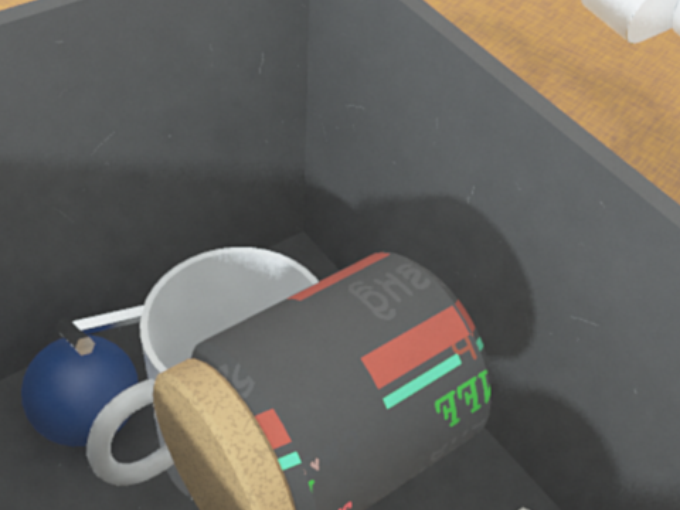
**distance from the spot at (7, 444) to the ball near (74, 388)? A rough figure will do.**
7 cm

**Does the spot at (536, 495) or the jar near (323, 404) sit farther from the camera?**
the spot at (536, 495)

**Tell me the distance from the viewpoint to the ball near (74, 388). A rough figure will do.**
48 cm

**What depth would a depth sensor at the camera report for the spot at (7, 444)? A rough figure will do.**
52 cm

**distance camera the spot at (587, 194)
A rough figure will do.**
38 cm

